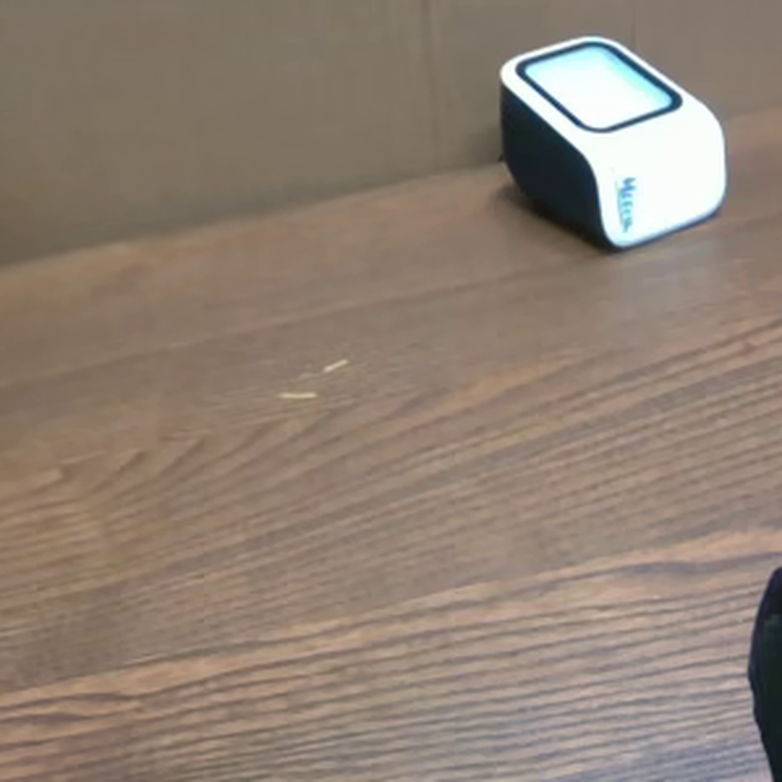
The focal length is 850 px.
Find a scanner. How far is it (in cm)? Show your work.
Pixel: (618, 139)
Opposite edges: (511, 172), (707, 107)
Apparent size = sqrt((707 - 511)^2 + (172 - 107)^2) = 206 px
Actual size ≈ 11.8 cm
Depth = focal length * actual size / apparent size = 850 * 11.8 / 206 = 48.7 cm
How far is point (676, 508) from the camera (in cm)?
32.0
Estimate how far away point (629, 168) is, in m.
0.466
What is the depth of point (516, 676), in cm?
27.3
